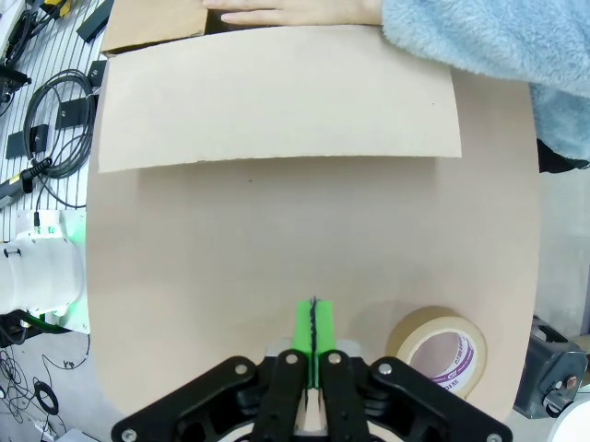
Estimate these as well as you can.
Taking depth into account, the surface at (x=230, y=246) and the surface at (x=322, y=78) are 21.0 centimetres apart.
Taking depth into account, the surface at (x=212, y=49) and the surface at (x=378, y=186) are 22.6 centimetres apart.
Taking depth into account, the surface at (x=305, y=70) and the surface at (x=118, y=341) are 40.0 centimetres apart.
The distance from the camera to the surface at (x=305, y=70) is 25.7 centimetres.
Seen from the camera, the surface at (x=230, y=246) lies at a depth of 37.2 centimetres.
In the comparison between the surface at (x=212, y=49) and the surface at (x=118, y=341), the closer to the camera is the surface at (x=212, y=49).
